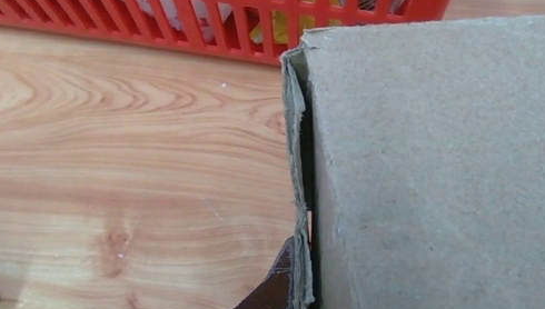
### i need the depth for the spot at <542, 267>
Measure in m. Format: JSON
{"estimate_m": 0.066}

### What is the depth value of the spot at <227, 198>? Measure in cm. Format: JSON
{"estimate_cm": 27.1}

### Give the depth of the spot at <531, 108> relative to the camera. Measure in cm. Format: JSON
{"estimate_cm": 8.6}

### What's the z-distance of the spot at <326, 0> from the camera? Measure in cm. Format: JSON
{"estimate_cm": 23.6}

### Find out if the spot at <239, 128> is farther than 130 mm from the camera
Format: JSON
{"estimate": true}

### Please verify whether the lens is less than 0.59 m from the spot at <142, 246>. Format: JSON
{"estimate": true}

